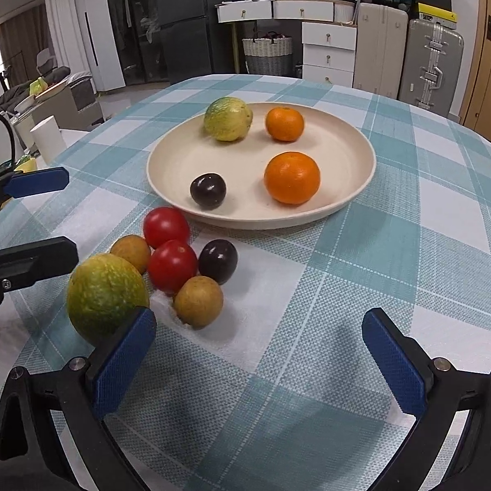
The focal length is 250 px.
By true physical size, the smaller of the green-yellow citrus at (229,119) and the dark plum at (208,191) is the dark plum.
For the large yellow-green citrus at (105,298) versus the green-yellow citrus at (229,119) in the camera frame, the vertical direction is down.
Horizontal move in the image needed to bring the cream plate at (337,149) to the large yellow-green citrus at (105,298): left.
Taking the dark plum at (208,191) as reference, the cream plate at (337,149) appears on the right side in the photo.
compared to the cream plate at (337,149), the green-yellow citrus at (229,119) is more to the left in this shot.
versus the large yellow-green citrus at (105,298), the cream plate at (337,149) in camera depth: farther
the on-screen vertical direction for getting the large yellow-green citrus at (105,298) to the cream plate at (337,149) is up
